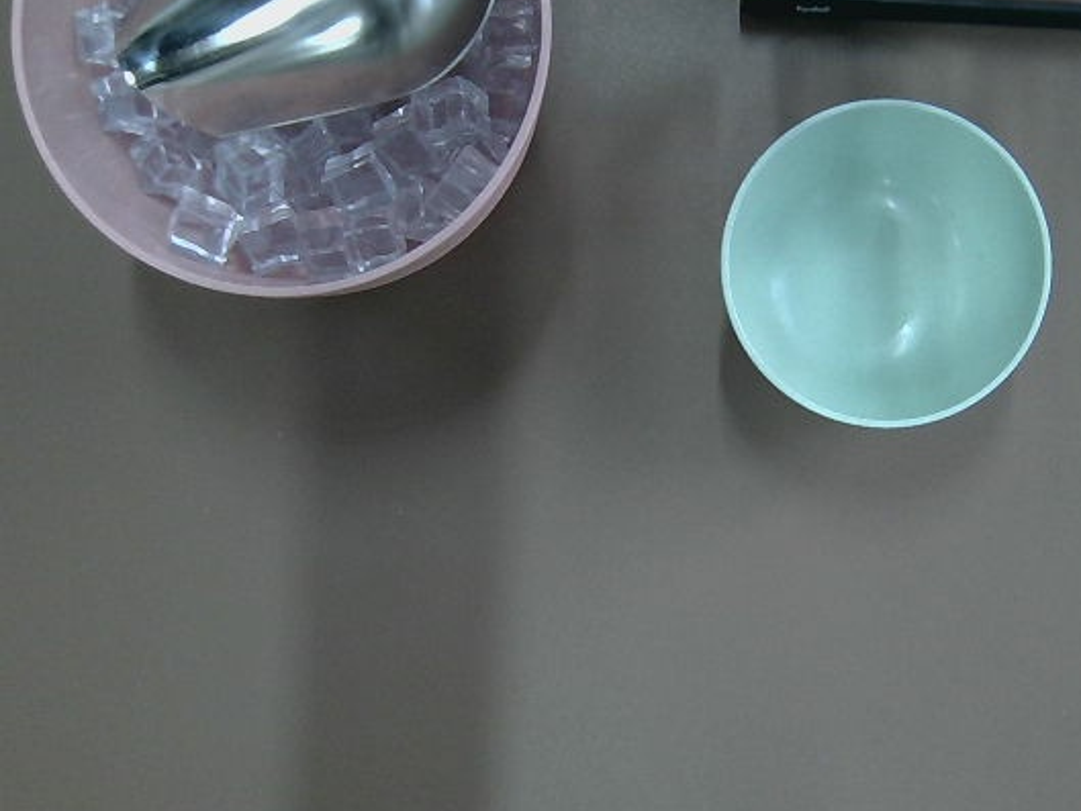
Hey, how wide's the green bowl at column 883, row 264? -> 13.6 cm
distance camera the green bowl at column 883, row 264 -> 43.6 cm
